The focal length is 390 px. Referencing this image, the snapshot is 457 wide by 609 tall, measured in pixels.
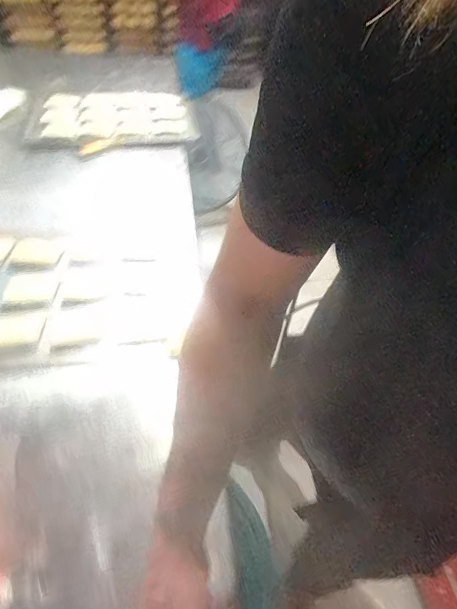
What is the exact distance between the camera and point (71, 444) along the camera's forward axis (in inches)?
19.94

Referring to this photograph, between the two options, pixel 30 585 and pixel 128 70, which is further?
pixel 128 70

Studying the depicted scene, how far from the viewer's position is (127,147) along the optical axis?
0.931 metres

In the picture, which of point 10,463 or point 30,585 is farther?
point 10,463

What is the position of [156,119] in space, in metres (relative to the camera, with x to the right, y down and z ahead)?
(-0.178, -0.457, 0.977)

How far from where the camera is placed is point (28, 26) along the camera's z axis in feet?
4.373

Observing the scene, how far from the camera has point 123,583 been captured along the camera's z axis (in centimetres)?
42.3

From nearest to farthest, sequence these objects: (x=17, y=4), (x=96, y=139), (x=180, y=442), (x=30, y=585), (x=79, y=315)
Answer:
1. (x=180, y=442)
2. (x=30, y=585)
3. (x=79, y=315)
4. (x=96, y=139)
5. (x=17, y=4)

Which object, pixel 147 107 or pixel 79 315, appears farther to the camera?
pixel 147 107

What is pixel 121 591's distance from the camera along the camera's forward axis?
0.420m

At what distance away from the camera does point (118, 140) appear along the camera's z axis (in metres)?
0.923

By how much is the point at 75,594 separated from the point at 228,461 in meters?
0.216

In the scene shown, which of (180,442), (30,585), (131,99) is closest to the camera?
(180,442)

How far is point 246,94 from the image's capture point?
1.498m

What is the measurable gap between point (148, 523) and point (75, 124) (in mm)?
862

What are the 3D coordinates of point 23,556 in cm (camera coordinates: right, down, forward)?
(-21.3, 26.2, 41.0)

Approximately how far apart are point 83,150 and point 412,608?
4.513 feet

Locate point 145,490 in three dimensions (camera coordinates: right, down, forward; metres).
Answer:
(-0.102, 0.227, 0.481)

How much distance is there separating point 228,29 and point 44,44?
1062 mm

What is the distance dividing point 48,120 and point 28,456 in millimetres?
746

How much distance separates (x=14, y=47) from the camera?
1.359 metres

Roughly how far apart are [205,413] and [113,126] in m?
0.812

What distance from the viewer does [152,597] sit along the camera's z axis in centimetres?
31.6
